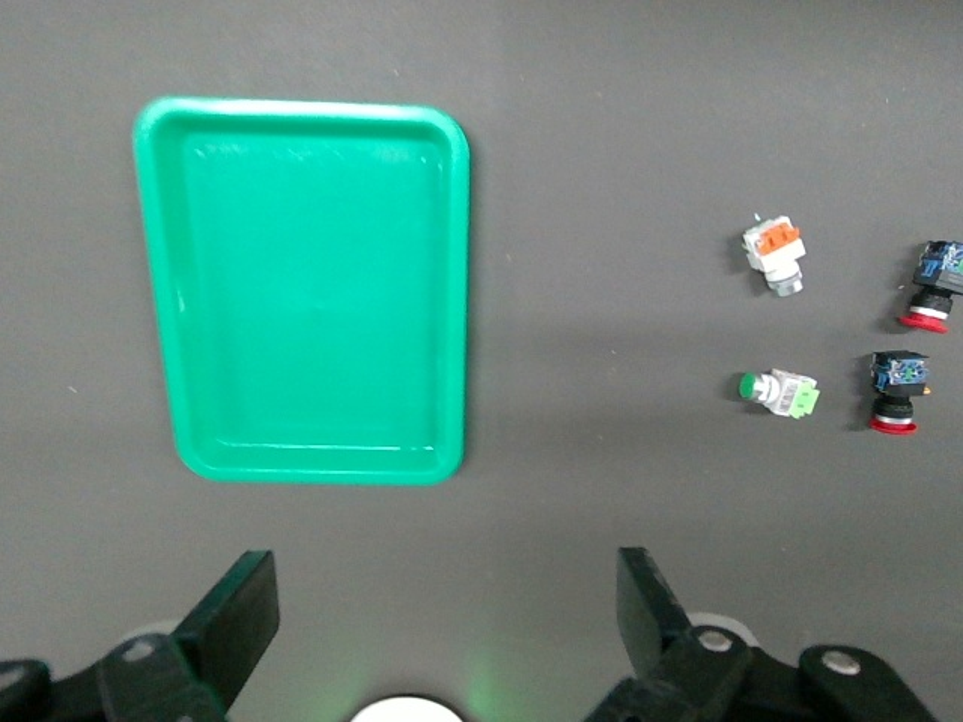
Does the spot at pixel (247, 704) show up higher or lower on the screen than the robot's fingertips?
lower
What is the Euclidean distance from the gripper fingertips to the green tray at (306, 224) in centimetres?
41.3 centimetres
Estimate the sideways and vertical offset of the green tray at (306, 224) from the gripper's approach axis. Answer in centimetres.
left by 14.6 centimetres and up by 15.5 centimetres
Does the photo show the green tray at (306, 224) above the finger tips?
yes
